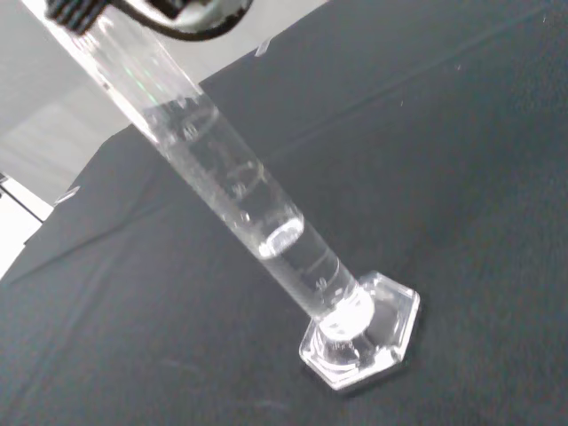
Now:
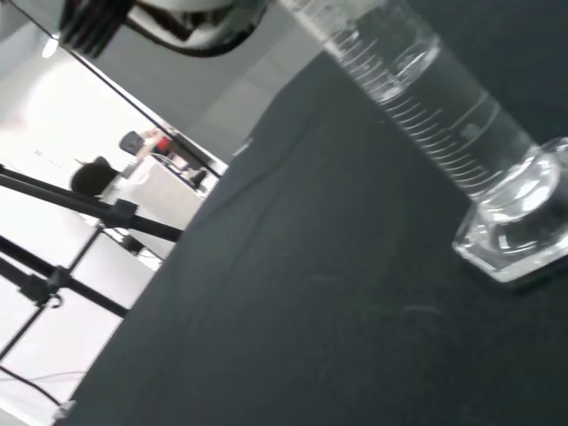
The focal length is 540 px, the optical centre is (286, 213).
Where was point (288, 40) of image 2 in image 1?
hidden
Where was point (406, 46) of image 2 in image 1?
[280, 220]
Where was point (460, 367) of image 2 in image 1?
out of view
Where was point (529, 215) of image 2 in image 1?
[355, 338]
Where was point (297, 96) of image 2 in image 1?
[132, 151]
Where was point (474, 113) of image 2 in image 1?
[322, 266]
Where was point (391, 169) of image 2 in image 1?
[239, 262]
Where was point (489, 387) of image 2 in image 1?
out of view
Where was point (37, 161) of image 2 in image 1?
out of view
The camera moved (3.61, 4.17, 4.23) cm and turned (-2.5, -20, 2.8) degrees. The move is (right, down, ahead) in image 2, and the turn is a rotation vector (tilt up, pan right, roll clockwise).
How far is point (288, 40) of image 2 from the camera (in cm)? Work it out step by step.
In image 1: hidden, so can't triangulate
Depth ≈ 179.8 cm
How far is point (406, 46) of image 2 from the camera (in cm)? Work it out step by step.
In image 1: (280, 220)
Lens distortion: small
With the camera's turn undone = (280, 220) rotated by (2.5, 20, -2.8) degrees = (476, 191)
Shift in y = 191 − 46 = 145 px
Pixels from centre = 191 − 213 = -22 px
Depth = (focal length × move down − pixels from centre × move ahead) / shift = (540 × 4.17 − (-22) × 4.23) / 145 = (2251.8 − (-93.06)) / 145 = 2344.86 / 145 = 16.2 cm
